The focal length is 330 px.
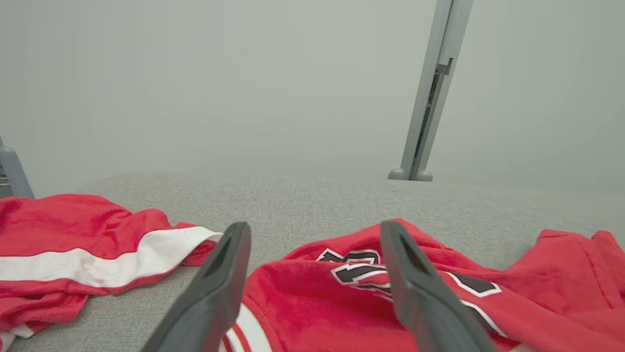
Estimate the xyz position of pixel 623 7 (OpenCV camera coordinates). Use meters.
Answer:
(0.633, -0.345, 0.642)

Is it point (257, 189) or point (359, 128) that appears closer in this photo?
point (257, 189)

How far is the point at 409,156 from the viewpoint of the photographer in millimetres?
798

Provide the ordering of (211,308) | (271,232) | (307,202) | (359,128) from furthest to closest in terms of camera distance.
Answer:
1. (359,128)
2. (307,202)
3. (271,232)
4. (211,308)

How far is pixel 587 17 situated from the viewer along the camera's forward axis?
2.141 ft

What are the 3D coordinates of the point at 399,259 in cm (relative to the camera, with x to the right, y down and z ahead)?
(2.2, 2.1, 8.2)

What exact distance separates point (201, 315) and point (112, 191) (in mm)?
403

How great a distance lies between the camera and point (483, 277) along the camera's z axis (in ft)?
0.735

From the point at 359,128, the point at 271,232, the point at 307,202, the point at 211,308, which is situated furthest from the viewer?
the point at 359,128

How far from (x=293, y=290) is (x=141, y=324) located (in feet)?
0.398

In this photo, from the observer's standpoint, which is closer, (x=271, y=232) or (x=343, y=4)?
(x=271, y=232)

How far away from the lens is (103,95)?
0.725 m

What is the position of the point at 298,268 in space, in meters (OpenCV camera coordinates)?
(-0.008, 0.052, 0.182)

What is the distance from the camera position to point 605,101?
0.726 metres

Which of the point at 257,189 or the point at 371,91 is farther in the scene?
the point at 371,91

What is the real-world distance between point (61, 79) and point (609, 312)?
94.5 centimetres

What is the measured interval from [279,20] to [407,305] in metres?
0.684

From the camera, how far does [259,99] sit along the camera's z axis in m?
0.733

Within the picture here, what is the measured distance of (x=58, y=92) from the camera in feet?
2.361

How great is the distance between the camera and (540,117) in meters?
0.746

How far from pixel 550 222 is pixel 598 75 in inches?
21.85

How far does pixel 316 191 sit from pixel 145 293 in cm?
23.1

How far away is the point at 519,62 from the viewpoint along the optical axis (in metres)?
0.693
